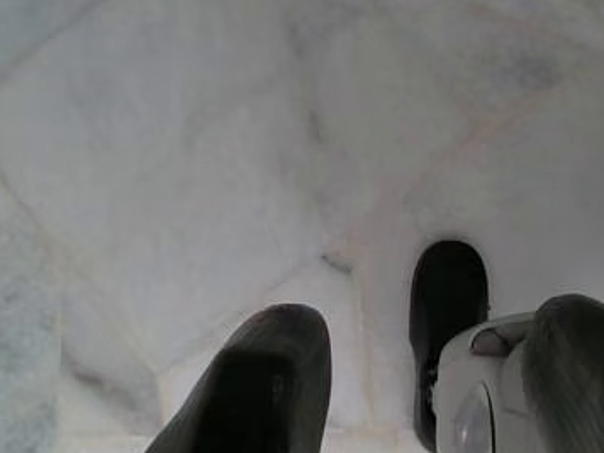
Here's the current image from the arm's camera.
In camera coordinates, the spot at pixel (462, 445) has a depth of 365 mm.
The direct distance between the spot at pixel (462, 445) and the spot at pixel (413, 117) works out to 350 mm.
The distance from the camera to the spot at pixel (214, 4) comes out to 663 mm.
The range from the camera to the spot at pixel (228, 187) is 658 mm.
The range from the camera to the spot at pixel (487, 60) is 631 mm.
